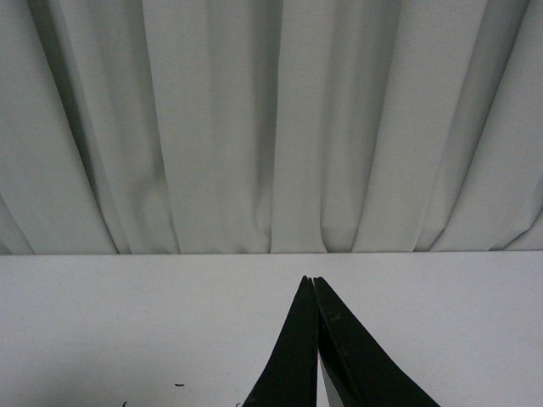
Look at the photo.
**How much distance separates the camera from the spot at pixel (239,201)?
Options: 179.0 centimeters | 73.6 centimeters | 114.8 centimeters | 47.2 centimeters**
47.2 centimeters

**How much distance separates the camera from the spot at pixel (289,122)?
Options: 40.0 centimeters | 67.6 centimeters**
40.0 centimeters

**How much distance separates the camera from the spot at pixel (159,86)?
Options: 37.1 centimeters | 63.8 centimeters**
37.1 centimeters

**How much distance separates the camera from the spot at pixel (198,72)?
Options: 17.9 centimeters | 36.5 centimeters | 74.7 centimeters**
36.5 centimeters

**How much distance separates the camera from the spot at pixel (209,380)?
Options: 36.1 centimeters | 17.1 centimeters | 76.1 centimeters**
36.1 centimeters

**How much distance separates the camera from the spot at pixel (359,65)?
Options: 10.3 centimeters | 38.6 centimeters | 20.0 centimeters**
38.6 centimeters

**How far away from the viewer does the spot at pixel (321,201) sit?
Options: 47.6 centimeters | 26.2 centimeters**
47.6 centimeters

